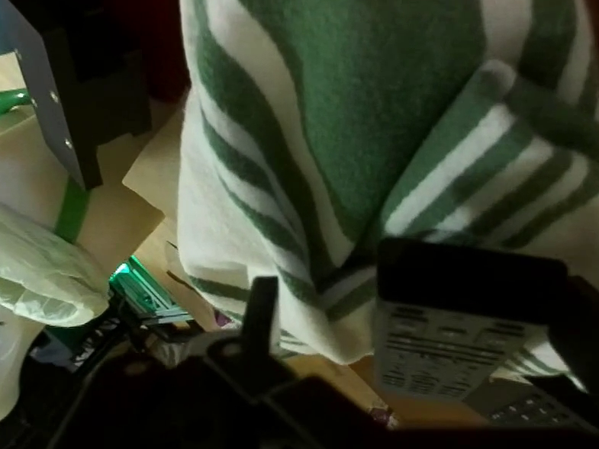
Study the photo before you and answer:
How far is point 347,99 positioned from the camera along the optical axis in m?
0.14

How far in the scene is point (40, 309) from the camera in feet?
1.96

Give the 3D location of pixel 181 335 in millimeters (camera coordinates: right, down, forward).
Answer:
(-283, 269, 1357)

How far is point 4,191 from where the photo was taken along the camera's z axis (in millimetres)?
456

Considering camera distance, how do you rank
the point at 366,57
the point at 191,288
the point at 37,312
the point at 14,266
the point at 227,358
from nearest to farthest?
the point at 227,358
the point at 366,57
the point at 14,266
the point at 37,312
the point at 191,288

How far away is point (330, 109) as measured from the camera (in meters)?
0.15

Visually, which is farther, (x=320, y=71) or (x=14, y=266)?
(x=14, y=266)

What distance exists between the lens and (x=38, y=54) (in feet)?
0.84

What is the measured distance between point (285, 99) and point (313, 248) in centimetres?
5.1

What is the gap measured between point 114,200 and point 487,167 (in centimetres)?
43.2

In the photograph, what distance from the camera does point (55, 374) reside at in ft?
4.61

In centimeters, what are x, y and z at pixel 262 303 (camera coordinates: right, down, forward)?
(-0.9, 2.0, 14.0)

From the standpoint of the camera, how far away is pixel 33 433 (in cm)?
130.7

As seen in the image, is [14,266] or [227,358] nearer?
[227,358]

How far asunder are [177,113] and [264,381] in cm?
23.8

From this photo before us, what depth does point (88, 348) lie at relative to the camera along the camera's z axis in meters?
1.40

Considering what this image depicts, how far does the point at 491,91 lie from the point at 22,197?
1.398 ft
